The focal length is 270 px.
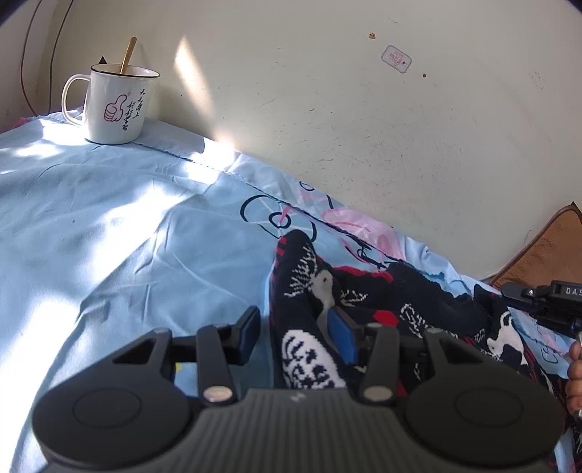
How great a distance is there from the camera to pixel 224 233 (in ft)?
0.665

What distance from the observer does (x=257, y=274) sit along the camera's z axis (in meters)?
0.189

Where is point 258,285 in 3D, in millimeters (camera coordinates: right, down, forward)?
(-26, 24, 183)

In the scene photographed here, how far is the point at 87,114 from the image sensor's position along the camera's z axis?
205mm

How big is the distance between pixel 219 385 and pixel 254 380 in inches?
3.08

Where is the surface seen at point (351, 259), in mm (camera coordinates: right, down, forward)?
(54, 9, 269)

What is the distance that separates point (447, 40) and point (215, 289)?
0.363 meters

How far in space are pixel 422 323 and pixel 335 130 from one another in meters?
0.238

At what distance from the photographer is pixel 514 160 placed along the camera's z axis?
0.930ft

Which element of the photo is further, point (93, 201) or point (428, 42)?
point (428, 42)

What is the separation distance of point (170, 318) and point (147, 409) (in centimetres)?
9.3

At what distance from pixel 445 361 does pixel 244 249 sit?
161mm

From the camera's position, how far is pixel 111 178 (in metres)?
0.186

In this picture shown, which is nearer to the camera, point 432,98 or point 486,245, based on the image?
point 432,98

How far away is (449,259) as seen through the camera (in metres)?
0.395

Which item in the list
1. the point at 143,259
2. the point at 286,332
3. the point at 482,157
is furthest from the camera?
the point at 482,157

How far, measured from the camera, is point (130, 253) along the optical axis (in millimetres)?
151

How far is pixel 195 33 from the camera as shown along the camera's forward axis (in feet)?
0.775

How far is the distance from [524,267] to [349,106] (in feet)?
1.351

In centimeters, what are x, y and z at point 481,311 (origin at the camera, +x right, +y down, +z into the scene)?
(22.8, 7.6, 27.3)

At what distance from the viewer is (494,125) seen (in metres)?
0.263

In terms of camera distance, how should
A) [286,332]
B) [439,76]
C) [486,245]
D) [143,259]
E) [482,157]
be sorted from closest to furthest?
1. [286,332]
2. [143,259]
3. [439,76]
4. [482,157]
5. [486,245]
